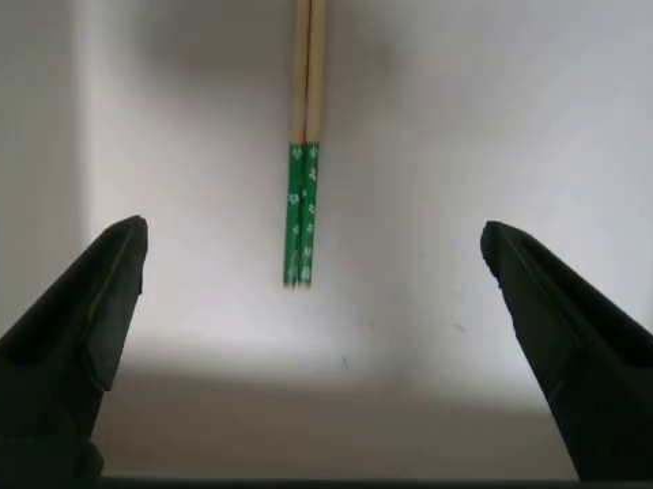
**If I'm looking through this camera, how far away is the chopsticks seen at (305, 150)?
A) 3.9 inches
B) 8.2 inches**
B)

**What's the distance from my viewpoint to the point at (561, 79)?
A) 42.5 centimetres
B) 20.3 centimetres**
B)

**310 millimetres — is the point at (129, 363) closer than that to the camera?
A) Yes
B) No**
A)

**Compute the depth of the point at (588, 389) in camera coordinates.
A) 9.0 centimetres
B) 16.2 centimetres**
A)

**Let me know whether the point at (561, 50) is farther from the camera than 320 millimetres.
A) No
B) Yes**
A)

